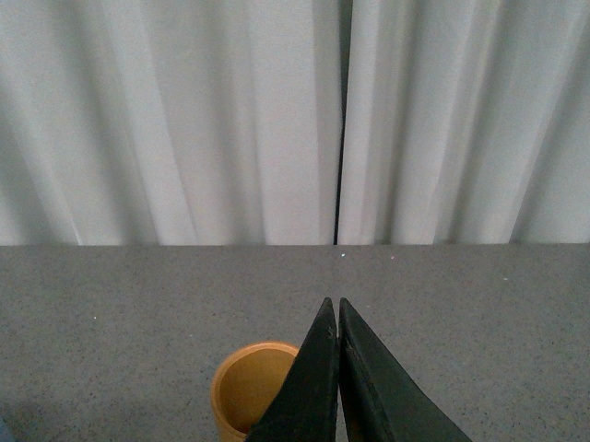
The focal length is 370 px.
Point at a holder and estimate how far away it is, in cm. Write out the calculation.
Location: (248, 392)
Opposite edges: (216, 425), (274, 342)
Size in the image = sqrt((274 - 216)**2 + (425 - 342)**2) = 101 px
Physical size ~ 7.4 cm
Distance from the camera = focal length * physical size / size in the image = 370 * 7.4 / 101 = 27.1 cm
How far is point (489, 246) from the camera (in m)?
0.646
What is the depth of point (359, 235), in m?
0.649
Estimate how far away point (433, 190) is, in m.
0.603
